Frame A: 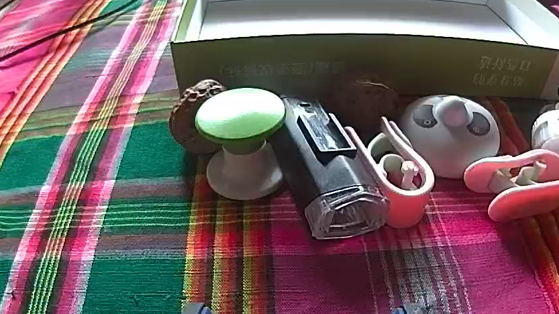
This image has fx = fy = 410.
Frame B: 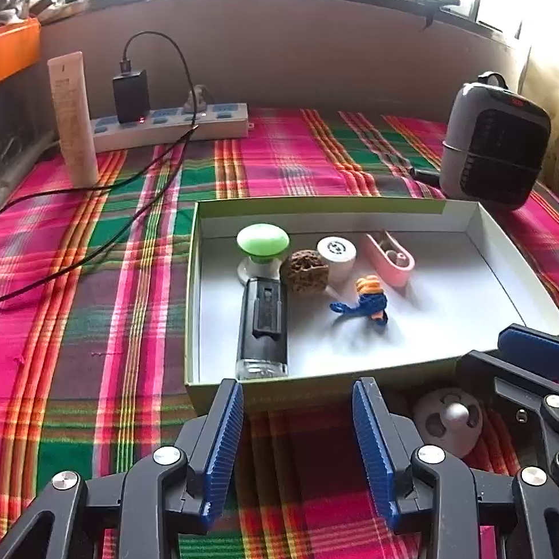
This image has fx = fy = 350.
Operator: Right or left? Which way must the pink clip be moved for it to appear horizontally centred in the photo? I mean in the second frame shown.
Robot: Left
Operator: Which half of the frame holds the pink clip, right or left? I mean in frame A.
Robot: Right
